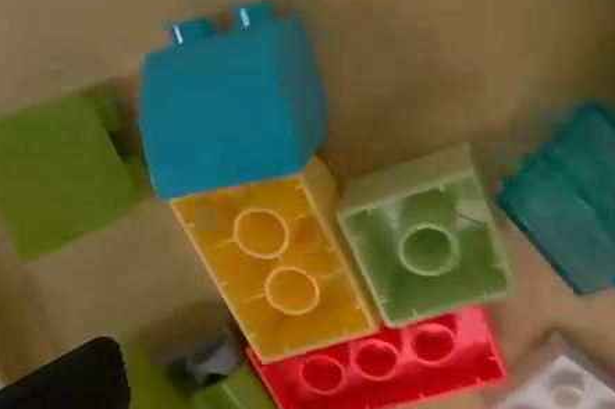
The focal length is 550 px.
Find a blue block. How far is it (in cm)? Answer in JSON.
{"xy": [227, 109], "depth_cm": 11.2}
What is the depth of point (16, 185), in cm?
12.5
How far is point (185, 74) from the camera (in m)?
0.11
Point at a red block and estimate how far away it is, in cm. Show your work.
Position in the image: (380, 365)
Opposite edges: (268, 390), (498, 350)
Span in pixels = sqrt((498 - 268)^2 + (390 - 350)^2) = 233 px
Real span: about 6.7 cm
Distance from the camera = focal length * real span / span in pixels = 550 * 6.7 / 233 = 15.8 cm
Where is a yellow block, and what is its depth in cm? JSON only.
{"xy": [263, 255], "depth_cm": 12.8}
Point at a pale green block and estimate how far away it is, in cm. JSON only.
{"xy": [429, 239], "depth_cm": 13.0}
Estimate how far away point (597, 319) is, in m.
0.15
